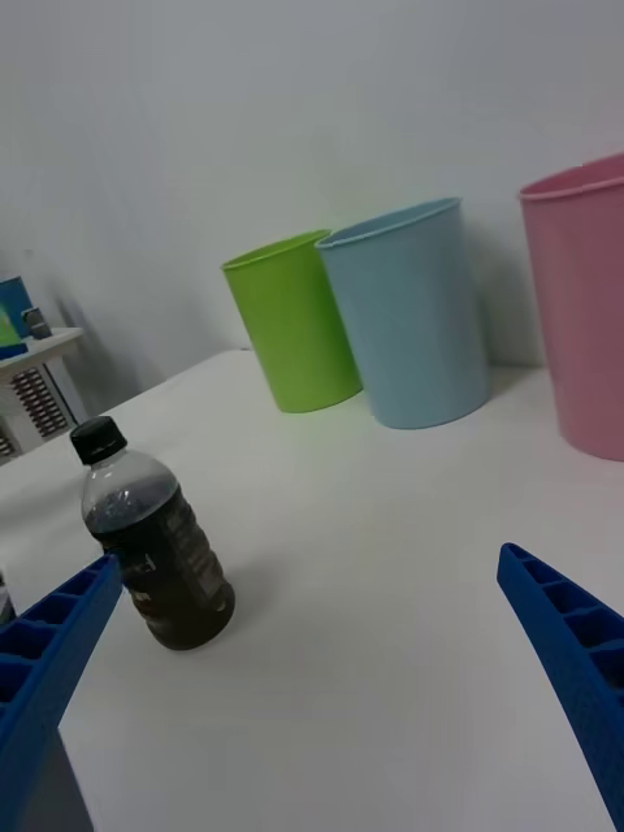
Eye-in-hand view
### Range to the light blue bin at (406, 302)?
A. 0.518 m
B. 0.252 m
A

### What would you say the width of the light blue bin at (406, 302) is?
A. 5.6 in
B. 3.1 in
A

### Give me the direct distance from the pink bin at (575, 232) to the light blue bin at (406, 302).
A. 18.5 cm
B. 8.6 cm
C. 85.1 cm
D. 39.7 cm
A

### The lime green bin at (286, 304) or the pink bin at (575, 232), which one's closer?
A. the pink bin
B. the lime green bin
A

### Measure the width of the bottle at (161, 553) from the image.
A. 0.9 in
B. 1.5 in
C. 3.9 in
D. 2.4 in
D

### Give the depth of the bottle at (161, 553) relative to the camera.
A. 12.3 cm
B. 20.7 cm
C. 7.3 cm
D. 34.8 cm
D

